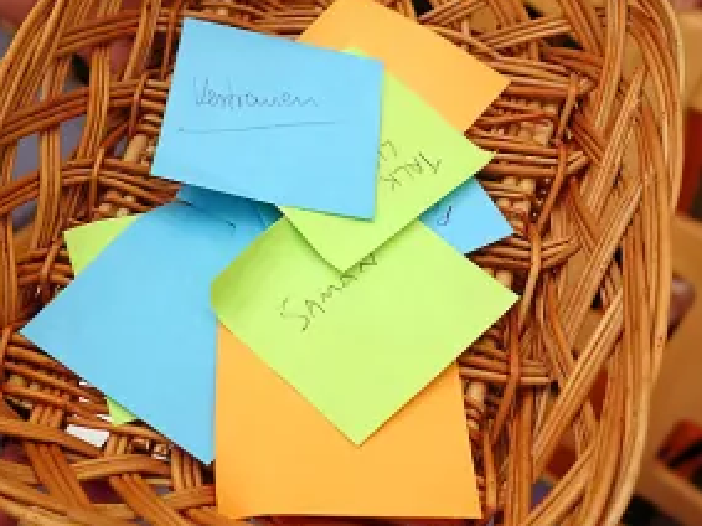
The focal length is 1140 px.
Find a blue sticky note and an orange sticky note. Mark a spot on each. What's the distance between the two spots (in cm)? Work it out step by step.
Blue sticky note: pixel (150, 321), depth ≈ 38.3 cm
Orange sticky note: pixel (326, 457), depth ≈ 35.3 cm
Offset across the image ≈ 7.1 cm
Depth offset = 38.3 − 35.3 = 3.0 cm
Distance = √(offset across the image² + depth offset²) = √(7.1² + 3.0²) = 7.7 cm
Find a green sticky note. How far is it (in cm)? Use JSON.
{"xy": [358, 318], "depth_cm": 37.9}
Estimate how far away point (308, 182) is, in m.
0.39
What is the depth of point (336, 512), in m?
0.34
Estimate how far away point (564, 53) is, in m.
0.41
